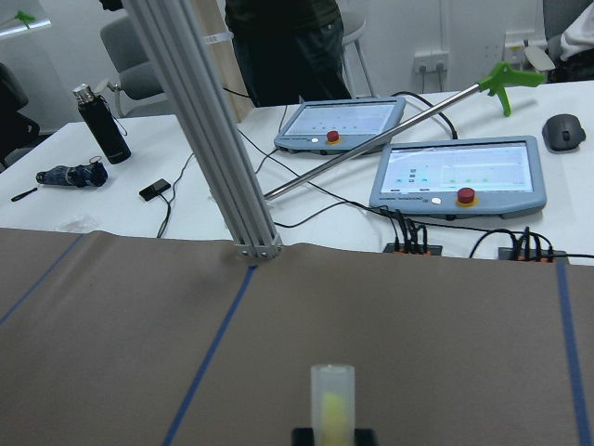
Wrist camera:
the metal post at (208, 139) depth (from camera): 529 mm
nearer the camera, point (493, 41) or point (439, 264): Point (439, 264)
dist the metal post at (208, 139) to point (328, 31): 1079 mm
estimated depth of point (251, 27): 1410 mm
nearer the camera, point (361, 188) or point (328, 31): Point (361, 188)
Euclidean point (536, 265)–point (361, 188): 428 mm
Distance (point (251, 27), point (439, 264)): 1146 mm
